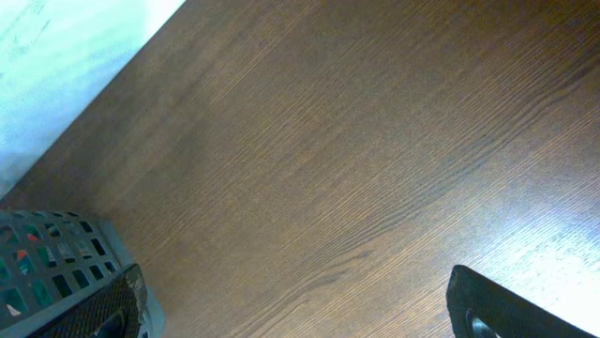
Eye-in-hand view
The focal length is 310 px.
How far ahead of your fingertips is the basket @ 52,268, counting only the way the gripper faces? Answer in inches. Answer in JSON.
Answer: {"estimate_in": 6.9}
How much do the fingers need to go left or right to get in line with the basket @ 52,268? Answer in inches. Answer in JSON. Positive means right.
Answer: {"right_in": -10.4}
